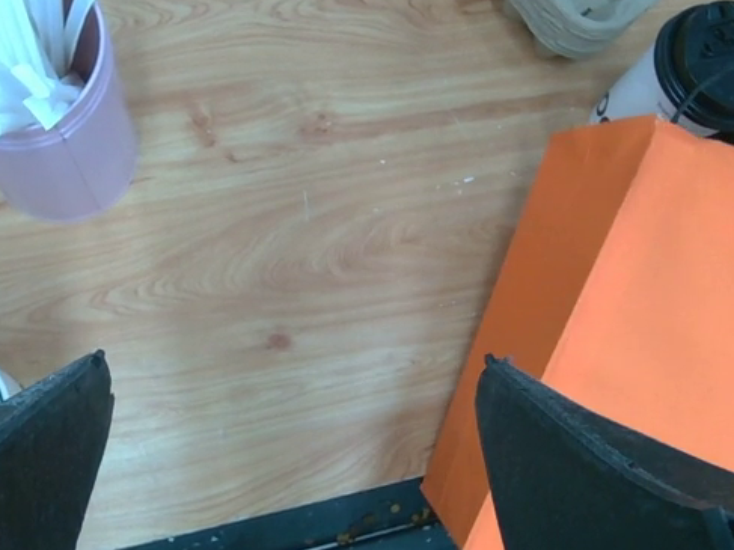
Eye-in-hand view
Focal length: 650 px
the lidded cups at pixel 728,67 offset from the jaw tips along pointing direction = 30 centimetres
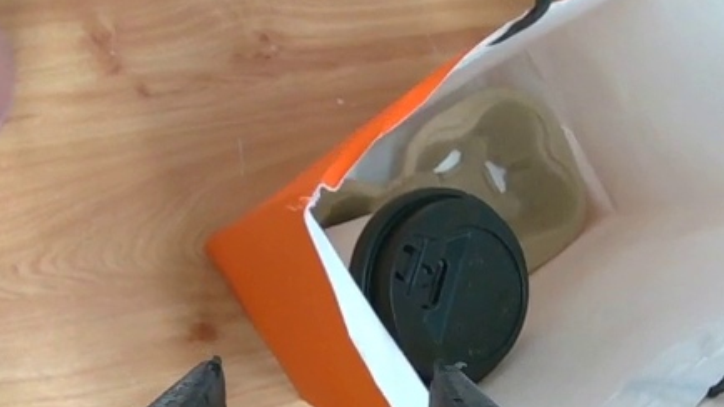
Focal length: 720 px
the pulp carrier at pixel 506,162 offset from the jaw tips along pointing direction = 26 centimetres
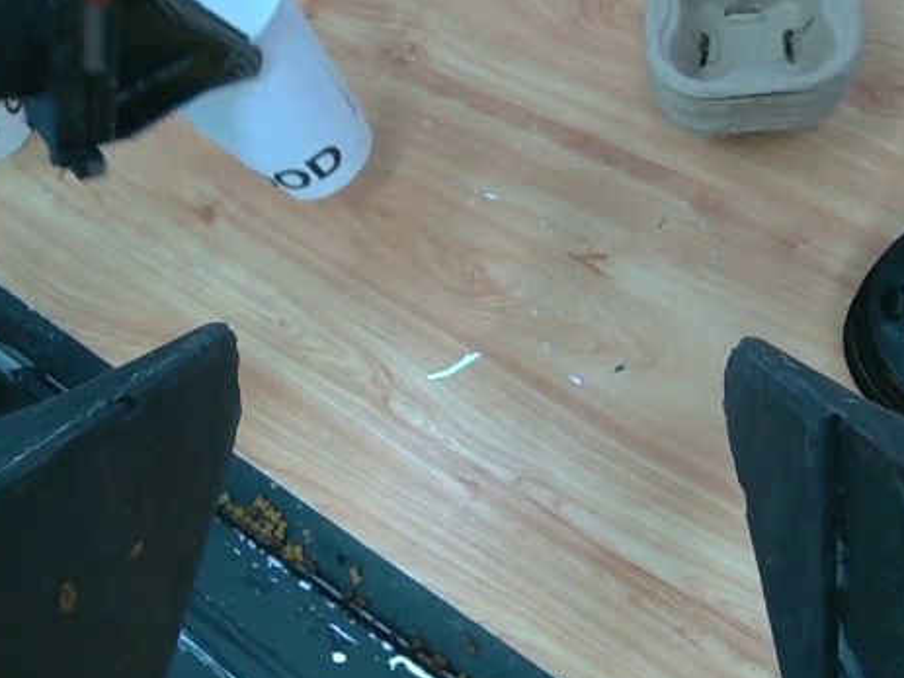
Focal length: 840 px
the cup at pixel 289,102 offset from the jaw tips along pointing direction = 23 centimetres
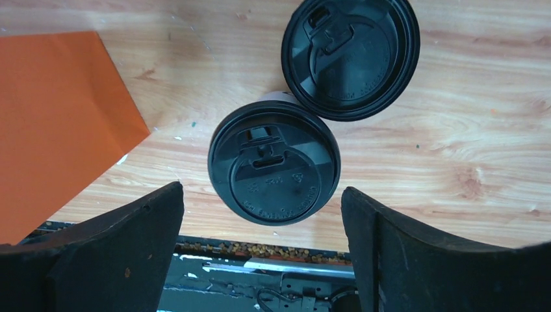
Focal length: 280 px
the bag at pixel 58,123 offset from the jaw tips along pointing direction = 6 centimetres
